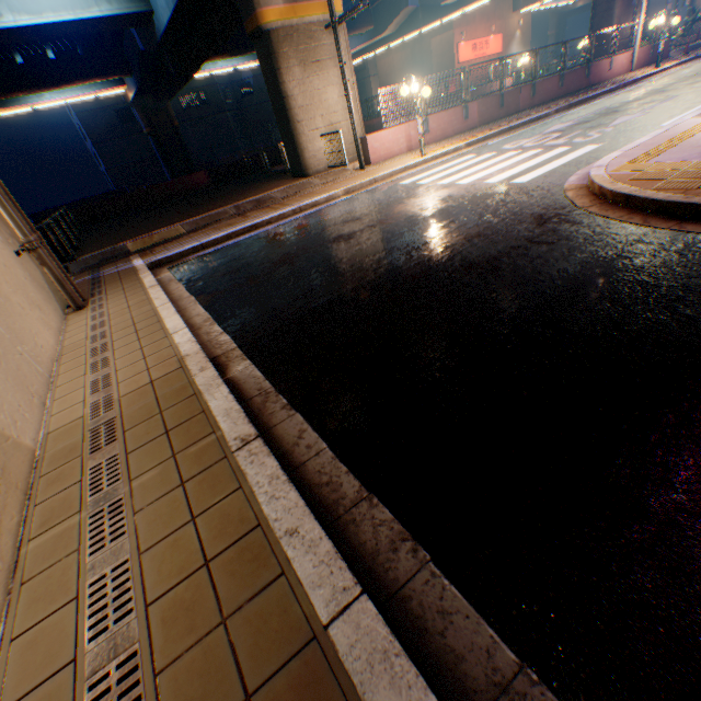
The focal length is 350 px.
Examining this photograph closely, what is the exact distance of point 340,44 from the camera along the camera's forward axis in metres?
11.0

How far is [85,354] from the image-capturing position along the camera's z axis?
15.8 ft

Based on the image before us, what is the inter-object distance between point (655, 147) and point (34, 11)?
22.9 m

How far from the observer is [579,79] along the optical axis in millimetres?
18219

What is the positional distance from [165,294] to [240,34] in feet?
105

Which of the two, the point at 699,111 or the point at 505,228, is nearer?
the point at 505,228

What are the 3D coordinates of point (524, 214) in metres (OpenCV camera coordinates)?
(2.95, -2.32, 5.96)

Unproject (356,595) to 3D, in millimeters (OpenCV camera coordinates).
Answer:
(28, 1157, 1656)

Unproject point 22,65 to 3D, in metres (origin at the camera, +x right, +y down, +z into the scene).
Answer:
(-20.63, -17.95, 22.05)

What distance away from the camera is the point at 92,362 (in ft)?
15.0

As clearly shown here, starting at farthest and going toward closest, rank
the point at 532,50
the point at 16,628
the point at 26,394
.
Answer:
the point at 532,50
the point at 26,394
the point at 16,628

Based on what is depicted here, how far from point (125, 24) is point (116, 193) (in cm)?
2182

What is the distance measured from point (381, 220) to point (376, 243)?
1.50 m

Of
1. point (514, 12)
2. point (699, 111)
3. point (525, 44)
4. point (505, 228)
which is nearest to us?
point (505, 228)

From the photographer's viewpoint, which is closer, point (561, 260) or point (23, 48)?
point (561, 260)

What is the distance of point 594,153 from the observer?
8.16 metres

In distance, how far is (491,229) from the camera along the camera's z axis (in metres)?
5.73

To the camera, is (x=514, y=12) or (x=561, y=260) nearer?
(x=561, y=260)

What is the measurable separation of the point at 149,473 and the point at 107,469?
1.44ft

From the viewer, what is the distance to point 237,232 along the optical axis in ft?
31.2

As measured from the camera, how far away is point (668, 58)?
22.1 metres

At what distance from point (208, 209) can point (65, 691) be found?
1368 cm

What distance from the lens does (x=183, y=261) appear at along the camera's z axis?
8.81 m
